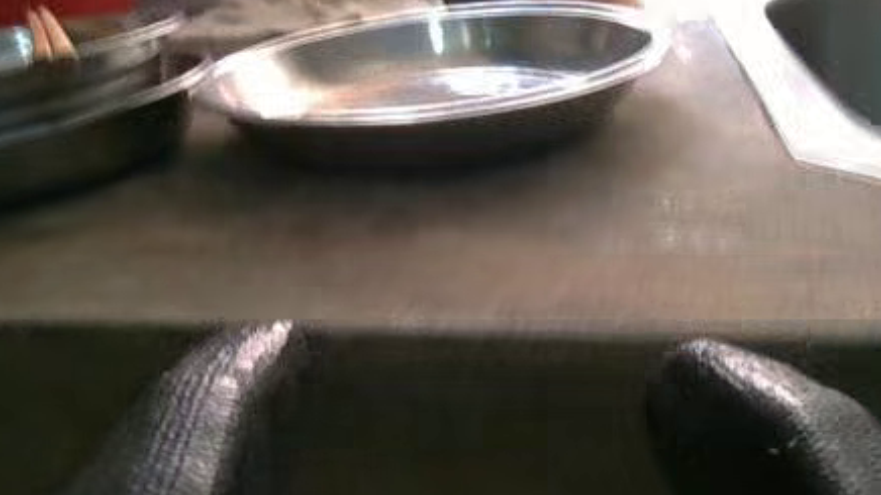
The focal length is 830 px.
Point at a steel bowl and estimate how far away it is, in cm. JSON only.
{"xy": [469, 83], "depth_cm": 36.5}
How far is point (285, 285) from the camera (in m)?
0.220
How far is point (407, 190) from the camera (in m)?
0.271
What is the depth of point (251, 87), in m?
0.339
